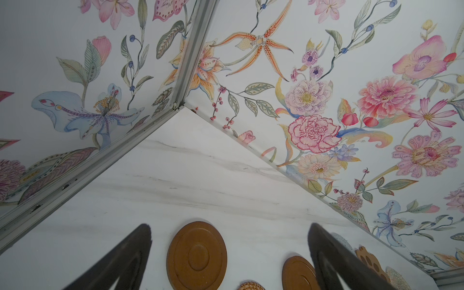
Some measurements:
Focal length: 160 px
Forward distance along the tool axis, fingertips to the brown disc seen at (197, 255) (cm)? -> 11.3 cm
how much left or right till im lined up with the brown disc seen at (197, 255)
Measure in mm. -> Left by 55 mm
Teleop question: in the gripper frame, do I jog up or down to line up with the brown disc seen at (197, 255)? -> Down
